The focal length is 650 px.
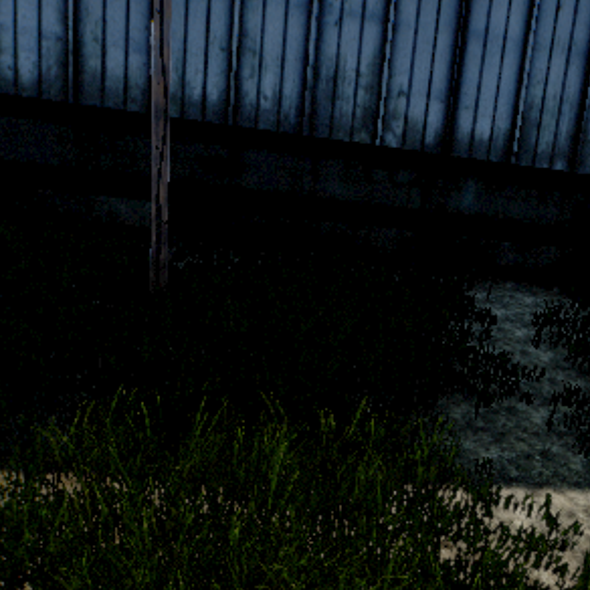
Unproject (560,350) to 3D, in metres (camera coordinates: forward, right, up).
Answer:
(9.63, 4.11, -0.90)

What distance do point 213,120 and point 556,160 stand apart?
7151 millimetres

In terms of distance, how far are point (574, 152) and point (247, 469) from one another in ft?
38.1

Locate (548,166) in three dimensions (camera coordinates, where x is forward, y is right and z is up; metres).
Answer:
(13.96, 5.44, 2.61)

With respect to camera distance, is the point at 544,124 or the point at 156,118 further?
the point at 544,124

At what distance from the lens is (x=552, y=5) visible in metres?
13.7

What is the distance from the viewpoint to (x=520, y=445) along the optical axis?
6551mm

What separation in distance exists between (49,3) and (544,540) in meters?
12.4

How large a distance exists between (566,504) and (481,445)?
1123mm

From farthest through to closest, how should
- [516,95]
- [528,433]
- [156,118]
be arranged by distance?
[516,95]
[156,118]
[528,433]

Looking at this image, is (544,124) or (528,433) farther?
(544,124)

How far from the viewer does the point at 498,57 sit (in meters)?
13.7

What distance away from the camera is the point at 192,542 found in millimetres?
4400

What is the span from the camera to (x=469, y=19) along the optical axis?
44.6 ft

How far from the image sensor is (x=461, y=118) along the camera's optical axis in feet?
45.0

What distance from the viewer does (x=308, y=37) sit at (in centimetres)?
1334

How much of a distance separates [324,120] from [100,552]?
10883mm

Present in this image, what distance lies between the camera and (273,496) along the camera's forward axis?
4978 mm

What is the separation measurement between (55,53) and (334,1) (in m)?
5.24

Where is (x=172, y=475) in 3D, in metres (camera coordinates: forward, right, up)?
(5.11, -0.97, -1.48)

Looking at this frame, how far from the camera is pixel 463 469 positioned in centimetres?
586

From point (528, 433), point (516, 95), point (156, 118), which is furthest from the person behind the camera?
point (516, 95)
